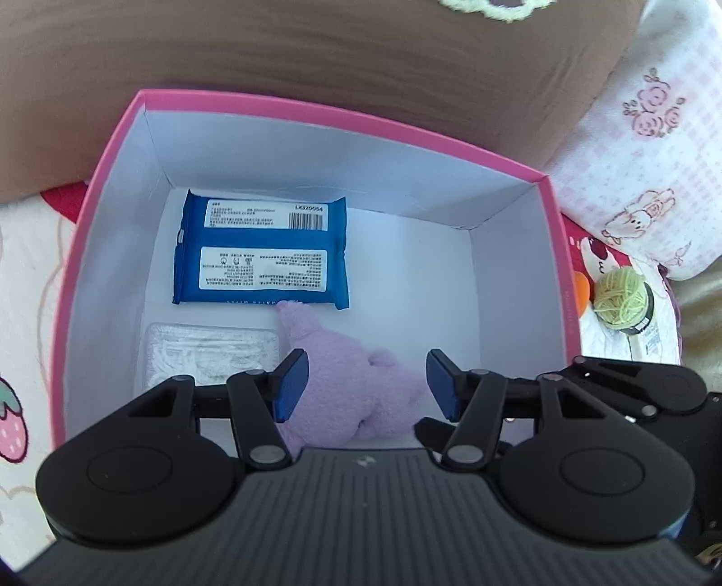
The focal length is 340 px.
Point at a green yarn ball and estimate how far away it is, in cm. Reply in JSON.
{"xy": [621, 295], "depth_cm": 30.9}
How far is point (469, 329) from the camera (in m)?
0.28
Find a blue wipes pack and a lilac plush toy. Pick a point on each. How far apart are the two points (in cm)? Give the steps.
Blue wipes pack: at (262, 253), depth ≈ 22.6 cm
Lilac plush toy: at (325, 356), depth ≈ 20.6 cm
Difference across the image ≈ 8.1 cm
Depth difference = 22.6 - 20.6 = 2.0 cm
Distance = √(difference across the image² + depth difference²) = √(8.1² + 2.0²) = 8.3 cm
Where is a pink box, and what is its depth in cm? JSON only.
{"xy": [315, 110], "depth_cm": 17.2}
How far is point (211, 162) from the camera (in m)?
0.21
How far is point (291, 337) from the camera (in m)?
0.21
